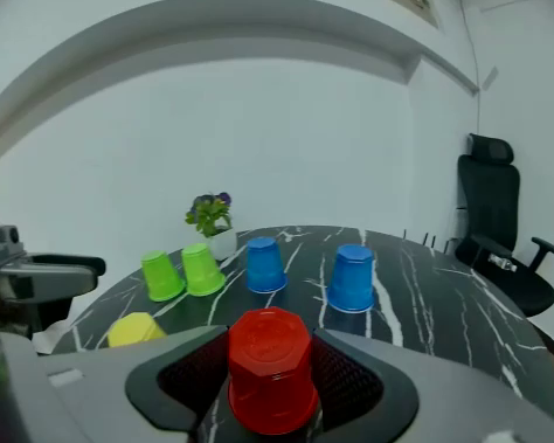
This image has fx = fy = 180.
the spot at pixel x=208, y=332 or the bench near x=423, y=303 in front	spot at pixel x=208, y=332
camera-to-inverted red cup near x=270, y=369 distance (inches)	3.1
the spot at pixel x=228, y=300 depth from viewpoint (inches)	10.1
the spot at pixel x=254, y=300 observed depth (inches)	10.0
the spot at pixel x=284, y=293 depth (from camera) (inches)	10.4
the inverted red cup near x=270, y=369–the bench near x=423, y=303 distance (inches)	10.0
